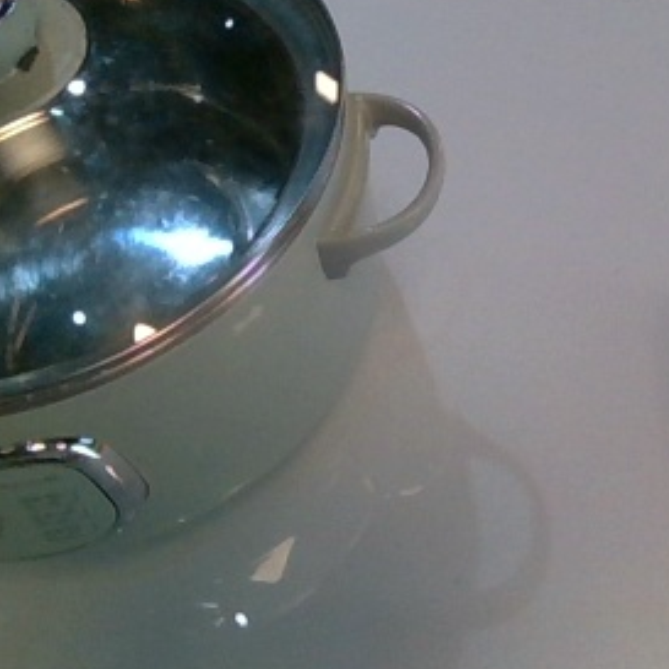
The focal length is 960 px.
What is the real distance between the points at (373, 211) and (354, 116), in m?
0.04
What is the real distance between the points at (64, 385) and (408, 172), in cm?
14.0
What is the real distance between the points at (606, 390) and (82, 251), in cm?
24.4
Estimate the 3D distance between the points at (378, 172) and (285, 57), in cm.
6.6
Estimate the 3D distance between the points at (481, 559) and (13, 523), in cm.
18.3
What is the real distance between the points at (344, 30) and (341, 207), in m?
0.08
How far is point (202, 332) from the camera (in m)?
0.30
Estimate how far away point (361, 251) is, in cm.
34.5
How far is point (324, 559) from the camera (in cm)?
52.9
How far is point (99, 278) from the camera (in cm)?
43.2
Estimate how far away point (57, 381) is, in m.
0.28
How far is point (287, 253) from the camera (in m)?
0.32
